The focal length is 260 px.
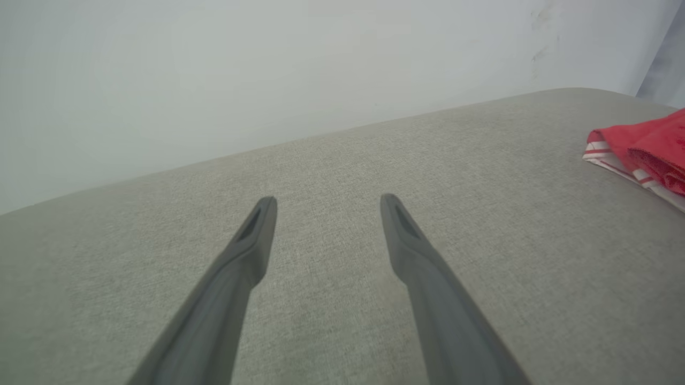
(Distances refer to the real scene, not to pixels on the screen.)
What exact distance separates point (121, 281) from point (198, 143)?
0.381 metres

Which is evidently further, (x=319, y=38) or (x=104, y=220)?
(x=319, y=38)

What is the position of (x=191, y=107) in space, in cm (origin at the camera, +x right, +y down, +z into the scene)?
(-28.2, -14.2, 47.9)

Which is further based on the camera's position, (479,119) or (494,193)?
(479,119)

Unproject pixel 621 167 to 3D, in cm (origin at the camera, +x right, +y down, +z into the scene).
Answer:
(27.0, -1.6, 24.4)

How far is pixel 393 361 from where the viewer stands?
13.3 cm

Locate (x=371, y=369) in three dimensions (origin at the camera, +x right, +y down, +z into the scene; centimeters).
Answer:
(1.4, 9.5, 13.1)

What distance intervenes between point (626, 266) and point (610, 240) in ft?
0.072

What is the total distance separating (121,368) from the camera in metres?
0.136

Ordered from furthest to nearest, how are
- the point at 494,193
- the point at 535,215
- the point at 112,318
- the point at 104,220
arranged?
1. the point at 104,220
2. the point at 494,193
3. the point at 535,215
4. the point at 112,318

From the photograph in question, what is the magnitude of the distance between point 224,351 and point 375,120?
56.7cm

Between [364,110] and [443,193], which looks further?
[364,110]

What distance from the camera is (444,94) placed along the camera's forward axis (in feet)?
2.011

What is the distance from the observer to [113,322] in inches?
6.26

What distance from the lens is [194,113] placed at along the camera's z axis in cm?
48.4

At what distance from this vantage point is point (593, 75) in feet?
2.355

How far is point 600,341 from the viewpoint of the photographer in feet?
0.432

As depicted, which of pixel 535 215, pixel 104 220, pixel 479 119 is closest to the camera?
pixel 535 215

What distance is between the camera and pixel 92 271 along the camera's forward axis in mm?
196

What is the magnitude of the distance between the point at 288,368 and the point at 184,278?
10.3cm

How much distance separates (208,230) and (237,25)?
38.0 cm

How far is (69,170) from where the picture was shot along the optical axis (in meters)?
0.474

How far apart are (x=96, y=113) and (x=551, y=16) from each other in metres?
0.970
